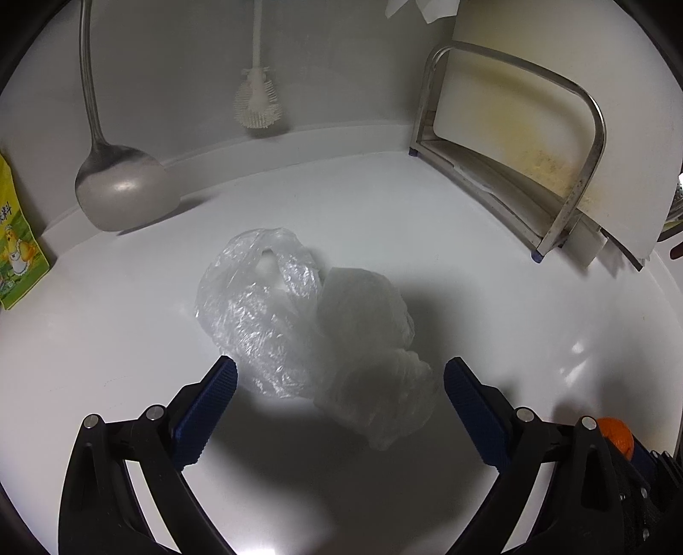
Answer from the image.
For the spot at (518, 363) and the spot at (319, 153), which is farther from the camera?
spot at (319, 153)
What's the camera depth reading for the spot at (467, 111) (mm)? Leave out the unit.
213
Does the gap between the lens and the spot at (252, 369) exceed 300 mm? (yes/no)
no
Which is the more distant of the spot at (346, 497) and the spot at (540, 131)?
spot at (540, 131)
